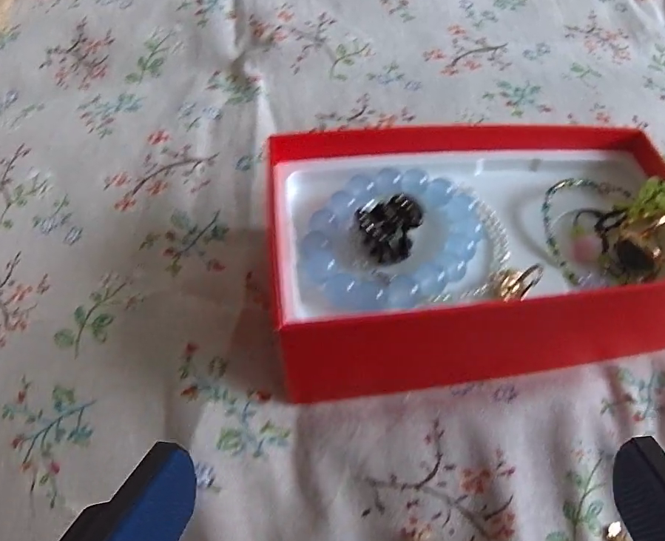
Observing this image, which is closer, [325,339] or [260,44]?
[325,339]

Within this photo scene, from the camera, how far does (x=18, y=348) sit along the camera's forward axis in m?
0.22

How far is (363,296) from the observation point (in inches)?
7.70

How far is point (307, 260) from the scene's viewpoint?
0.20 m

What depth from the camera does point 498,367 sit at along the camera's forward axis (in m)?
0.20

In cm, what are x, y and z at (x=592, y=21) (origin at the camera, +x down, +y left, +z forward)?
(-20.1, -20.0, 36.3)

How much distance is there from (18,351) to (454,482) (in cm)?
19.7

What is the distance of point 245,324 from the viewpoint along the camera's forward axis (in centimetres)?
22.7

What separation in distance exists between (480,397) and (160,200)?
180mm

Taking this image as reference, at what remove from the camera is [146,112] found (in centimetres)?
30.9

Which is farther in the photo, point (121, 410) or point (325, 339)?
point (121, 410)

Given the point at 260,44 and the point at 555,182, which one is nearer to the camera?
the point at 555,182

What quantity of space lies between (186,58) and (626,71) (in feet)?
1.04

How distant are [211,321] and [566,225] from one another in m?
0.16

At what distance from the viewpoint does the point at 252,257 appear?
9.88 inches

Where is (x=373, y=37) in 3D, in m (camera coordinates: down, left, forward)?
(-0.158, -0.024, 0.343)

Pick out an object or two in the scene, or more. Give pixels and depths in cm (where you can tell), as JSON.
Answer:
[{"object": "red box", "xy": [481, 345], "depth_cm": 18.7}, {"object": "floral bedspread", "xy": [110, 156], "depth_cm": 28.6}, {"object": "blue bead bracelet", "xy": [332, 297]}]

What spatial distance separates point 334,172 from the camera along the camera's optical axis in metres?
0.23
